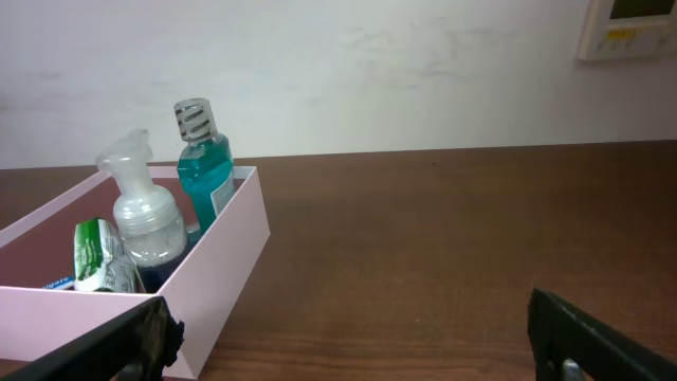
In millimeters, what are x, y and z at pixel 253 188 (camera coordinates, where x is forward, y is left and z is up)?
(371, 88, 1)

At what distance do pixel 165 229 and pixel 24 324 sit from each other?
12.4 cm

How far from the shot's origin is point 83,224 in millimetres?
325

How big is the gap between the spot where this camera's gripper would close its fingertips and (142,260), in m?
0.206

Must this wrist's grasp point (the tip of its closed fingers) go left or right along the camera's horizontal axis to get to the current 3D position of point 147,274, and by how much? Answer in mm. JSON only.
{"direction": "left", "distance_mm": 136}

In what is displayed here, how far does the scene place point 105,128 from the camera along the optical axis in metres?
0.643

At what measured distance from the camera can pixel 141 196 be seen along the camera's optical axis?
9.63 inches

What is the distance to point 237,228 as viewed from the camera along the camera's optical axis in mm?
332

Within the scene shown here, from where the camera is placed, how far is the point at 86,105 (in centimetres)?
62.3

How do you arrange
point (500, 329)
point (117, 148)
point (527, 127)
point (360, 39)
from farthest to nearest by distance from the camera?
point (527, 127) > point (360, 39) > point (500, 329) > point (117, 148)

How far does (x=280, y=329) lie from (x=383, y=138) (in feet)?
1.327

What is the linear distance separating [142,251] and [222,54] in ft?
1.374

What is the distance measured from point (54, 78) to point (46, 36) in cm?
7.0

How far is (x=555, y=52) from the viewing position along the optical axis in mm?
525

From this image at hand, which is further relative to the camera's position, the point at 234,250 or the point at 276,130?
the point at 276,130

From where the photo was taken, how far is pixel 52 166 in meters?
0.691

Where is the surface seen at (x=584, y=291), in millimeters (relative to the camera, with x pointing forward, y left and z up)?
(312, -229, -94)

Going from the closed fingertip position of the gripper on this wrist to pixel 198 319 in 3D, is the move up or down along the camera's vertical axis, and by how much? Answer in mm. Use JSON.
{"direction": "down", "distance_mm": 65}

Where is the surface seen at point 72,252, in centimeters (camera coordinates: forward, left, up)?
(36.4, 28.2, -6.7)

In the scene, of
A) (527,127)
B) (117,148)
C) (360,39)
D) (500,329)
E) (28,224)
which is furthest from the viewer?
(527,127)

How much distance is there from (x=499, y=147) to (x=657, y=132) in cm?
25.6

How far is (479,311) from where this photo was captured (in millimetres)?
301

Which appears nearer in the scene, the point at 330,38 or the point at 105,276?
the point at 105,276

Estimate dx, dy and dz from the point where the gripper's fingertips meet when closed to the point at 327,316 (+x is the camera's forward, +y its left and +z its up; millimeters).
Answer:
(214, 7, -80)

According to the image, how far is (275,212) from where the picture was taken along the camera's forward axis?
1.536ft

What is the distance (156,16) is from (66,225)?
1.195ft

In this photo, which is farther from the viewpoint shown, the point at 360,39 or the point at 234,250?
the point at 360,39
